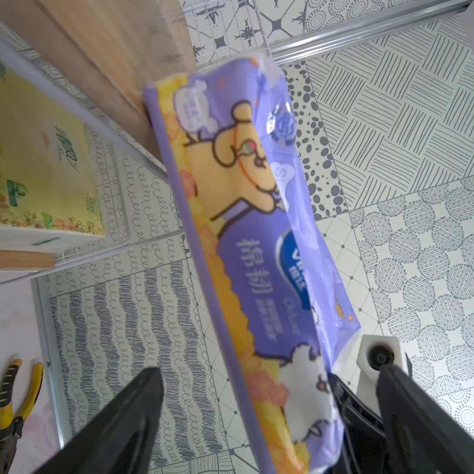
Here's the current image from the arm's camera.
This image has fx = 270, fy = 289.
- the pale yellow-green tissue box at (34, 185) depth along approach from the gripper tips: 4 inches
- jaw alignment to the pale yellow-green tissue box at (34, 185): 6 inches to the left, 1 inch up
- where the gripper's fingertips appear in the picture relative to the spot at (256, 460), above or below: above
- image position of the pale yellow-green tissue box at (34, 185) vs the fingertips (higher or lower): higher
